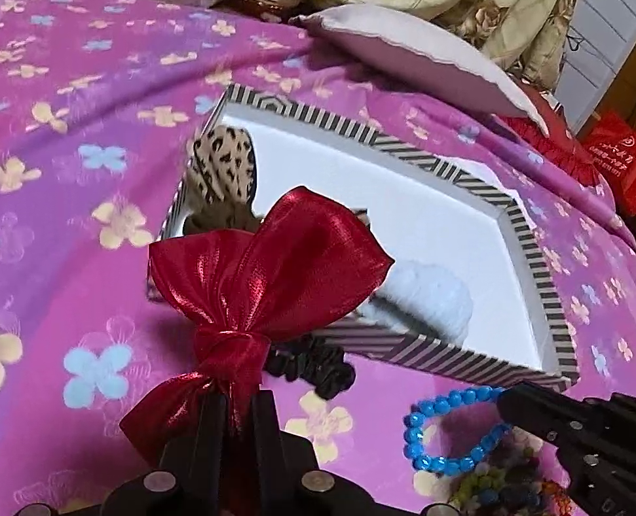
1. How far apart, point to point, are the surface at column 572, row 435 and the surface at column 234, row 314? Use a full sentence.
The distance of the surface at column 572, row 435 from the surface at column 234, row 314 is about 161 millimeters.
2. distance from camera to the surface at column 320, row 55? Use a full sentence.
The surface at column 320, row 55 lies at roughly 568 millimeters from the camera.
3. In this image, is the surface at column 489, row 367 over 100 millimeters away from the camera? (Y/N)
Y.
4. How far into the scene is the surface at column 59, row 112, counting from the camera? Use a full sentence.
The distance between the lens and the surface at column 59, row 112 is 272 millimeters.
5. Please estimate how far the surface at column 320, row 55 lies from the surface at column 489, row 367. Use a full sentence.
The distance from the surface at column 320, row 55 to the surface at column 489, row 367 is 509 millimeters.
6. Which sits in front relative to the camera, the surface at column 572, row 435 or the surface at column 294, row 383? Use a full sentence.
Checking the surface at column 572, row 435 against the surface at column 294, row 383, the one with less depth is the surface at column 572, row 435.
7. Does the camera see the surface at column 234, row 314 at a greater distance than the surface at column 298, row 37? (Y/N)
N.
